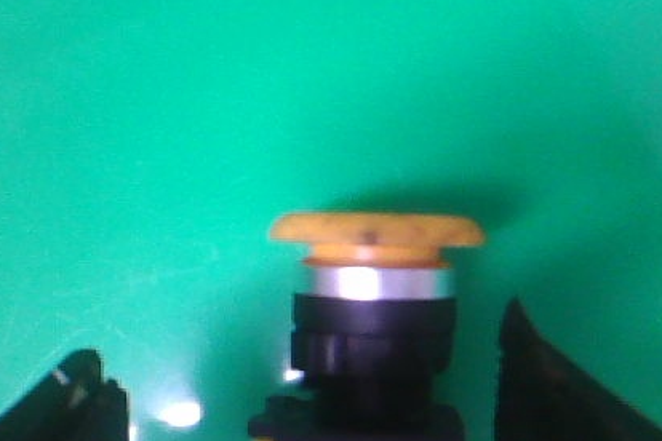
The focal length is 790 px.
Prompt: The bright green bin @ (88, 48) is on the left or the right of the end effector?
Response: left

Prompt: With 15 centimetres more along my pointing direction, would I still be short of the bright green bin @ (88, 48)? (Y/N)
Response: N

